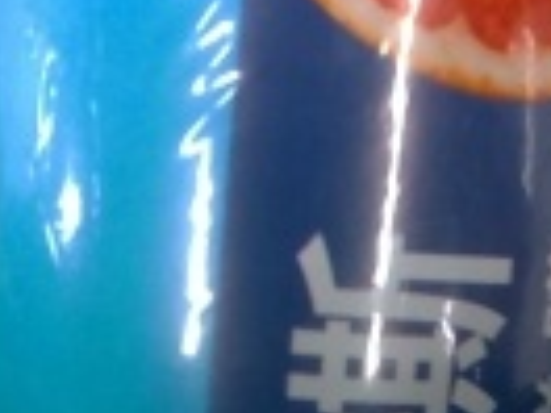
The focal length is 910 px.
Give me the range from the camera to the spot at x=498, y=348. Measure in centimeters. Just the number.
6.4
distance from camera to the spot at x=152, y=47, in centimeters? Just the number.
6.0
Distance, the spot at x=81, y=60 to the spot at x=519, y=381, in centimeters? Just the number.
3.7
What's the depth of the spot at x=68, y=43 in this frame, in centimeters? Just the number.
6.1
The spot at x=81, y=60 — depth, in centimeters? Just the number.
6.1
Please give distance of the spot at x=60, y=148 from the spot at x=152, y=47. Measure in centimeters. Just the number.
0.9
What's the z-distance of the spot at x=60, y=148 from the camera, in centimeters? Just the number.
6.1
